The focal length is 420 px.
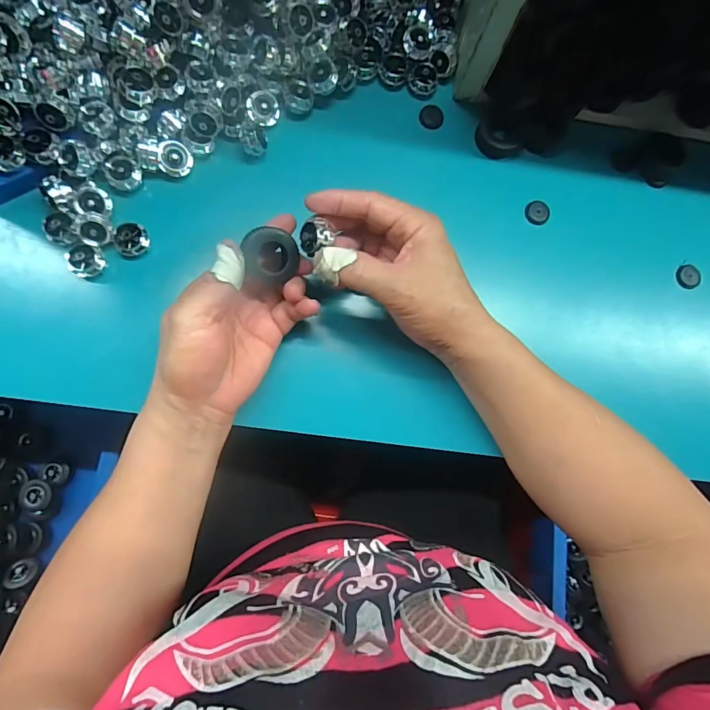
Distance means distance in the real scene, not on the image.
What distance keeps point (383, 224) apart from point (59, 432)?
0.496 meters

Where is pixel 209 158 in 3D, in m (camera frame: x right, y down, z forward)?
(-0.118, -0.159, 0.342)

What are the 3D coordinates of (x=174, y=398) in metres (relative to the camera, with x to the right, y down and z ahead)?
(-0.112, 0.027, 0.263)

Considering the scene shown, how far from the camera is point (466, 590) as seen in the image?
0.837 feet

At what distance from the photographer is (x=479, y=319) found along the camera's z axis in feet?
0.896

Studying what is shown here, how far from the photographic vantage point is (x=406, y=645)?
226 millimetres

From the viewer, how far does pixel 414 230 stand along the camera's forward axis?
272mm

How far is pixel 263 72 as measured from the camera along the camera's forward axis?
0.335m

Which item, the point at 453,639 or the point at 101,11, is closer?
the point at 453,639

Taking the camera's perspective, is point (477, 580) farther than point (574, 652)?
Yes

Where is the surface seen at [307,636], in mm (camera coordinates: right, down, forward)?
(-25, 151, 227)

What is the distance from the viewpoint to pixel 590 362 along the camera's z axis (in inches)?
14.31

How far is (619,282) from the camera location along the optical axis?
14.45 inches

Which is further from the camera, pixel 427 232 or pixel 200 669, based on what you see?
pixel 427 232

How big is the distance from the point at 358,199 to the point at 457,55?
20.3 centimetres

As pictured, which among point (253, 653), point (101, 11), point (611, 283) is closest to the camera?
point (253, 653)

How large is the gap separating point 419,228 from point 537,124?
0.648ft

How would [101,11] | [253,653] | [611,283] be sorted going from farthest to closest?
[611,283]
[101,11]
[253,653]

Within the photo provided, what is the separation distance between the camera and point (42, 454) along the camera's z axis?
52.5 cm

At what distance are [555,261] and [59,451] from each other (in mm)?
602

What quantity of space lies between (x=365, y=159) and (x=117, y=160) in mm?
200

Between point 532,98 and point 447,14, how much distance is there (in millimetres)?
108

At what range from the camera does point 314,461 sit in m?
0.539
